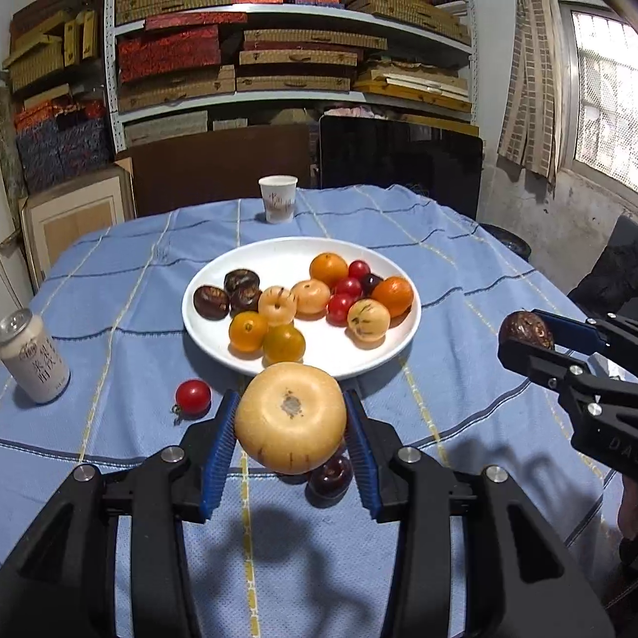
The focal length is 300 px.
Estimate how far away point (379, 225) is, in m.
0.553
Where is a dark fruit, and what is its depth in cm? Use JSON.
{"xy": [527, 329], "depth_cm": 12.8}
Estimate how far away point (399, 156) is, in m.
1.232
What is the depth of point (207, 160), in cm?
116.6
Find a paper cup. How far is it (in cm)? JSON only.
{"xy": [278, 199], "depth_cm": 52.1}
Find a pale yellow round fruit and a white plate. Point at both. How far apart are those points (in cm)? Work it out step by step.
Pale yellow round fruit: pixel (290, 417), depth ≈ 10.0 cm
White plate: pixel (279, 258), depth ≈ 40.8 cm
Gap across the image ≈ 12.3 cm
Depth gap = 40.8 - 10.0 = 30.8 cm
Distance = sqrt(gap across the image^2 + depth gap^2) = sqrt(12.3^2 + 30.8^2) = 33.2 cm
